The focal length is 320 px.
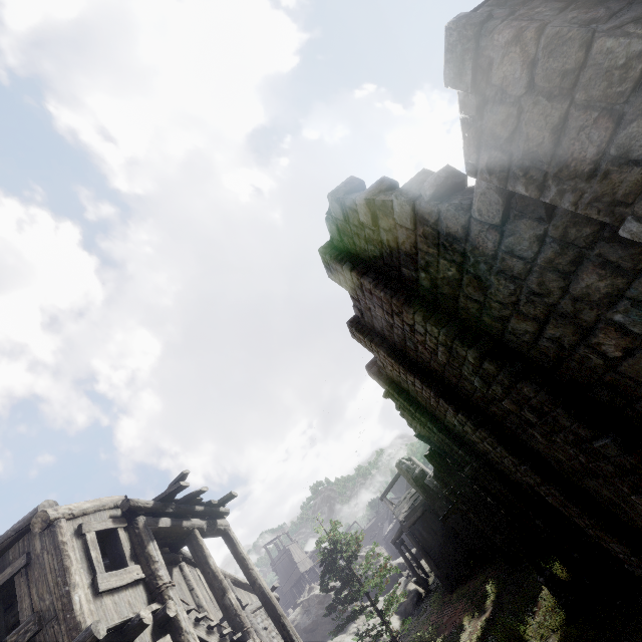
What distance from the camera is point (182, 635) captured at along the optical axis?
269 inches

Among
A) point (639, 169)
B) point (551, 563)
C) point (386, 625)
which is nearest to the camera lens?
point (639, 169)

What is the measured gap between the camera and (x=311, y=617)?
99.1ft

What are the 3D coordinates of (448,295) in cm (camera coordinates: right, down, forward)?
(247, -49, 620)

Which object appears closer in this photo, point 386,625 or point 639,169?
point 639,169

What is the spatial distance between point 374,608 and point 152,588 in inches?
690

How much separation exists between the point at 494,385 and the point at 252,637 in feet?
29.4

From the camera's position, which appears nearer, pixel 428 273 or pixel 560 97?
pixel 560 97

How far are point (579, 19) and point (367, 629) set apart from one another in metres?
24.6

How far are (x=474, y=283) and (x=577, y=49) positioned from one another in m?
3.54

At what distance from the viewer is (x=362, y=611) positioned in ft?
61.2

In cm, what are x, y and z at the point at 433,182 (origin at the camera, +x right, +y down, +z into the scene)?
(163, -200, 462)

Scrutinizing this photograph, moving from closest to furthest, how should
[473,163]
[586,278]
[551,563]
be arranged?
[473,163] → [586,278] → [551,563]

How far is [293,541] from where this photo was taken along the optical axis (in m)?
46.4

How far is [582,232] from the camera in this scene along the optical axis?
3.37m

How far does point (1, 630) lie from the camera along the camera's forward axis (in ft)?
19.8

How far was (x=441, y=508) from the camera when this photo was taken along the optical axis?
24.0 metres

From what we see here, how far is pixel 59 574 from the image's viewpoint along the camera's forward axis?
602 cm

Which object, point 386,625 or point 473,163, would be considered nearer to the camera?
point 473,163

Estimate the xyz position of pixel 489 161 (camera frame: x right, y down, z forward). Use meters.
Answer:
(1.65, -1.57, 3.15)

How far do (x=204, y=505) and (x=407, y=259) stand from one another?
1083 centimetres

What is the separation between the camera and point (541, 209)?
11.6 feet

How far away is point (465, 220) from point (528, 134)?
5.94ft
